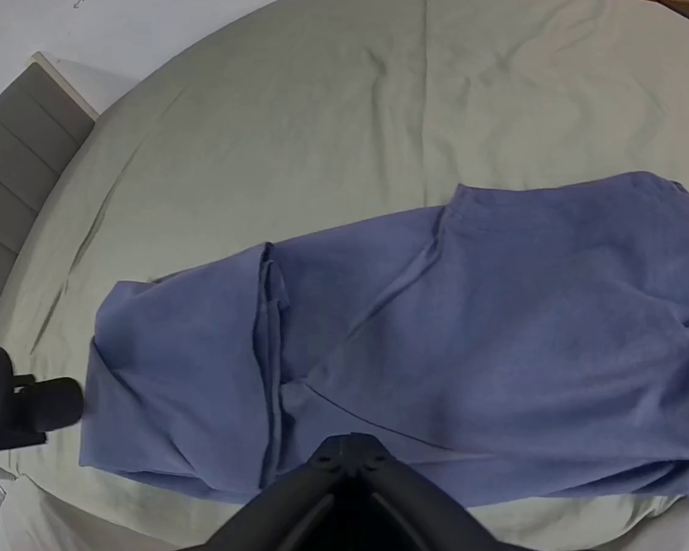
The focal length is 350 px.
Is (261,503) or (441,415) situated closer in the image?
(261,503)

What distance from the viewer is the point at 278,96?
398mm

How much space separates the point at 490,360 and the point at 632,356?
76 mm

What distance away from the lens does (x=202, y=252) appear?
29.6cm

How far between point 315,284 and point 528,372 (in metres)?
0.14

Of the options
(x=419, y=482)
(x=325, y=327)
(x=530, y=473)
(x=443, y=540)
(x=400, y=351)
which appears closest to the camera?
(x=443, y=540)

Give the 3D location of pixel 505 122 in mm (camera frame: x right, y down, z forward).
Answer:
(130, -126, 246)

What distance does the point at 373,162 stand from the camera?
0.887ft

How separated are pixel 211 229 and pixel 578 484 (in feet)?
1.09

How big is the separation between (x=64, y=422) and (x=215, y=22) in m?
1.16

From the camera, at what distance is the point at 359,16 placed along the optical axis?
0.47 m

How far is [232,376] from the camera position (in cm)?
20.7

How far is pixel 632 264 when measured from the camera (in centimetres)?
15.2

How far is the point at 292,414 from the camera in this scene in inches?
7.43

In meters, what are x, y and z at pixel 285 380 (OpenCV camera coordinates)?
(-0.036, 0.063, 0.201)

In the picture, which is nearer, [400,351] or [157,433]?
[400,351]

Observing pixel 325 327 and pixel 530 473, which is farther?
pixel 325 327

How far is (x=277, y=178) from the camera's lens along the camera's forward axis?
1.004 feet

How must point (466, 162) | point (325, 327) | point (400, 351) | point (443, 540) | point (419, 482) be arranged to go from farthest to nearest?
1. point (466, 162)
2. point (325, 327)
3. point (400, 351)
4. point (419, 482)
5. point (443, 540)

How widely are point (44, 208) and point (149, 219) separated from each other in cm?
70.5

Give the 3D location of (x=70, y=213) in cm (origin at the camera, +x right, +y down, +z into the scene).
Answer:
(-53.8, -13.0, 54.0)

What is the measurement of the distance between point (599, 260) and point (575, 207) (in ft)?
0.14

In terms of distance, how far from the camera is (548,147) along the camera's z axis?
22.0 centimetres
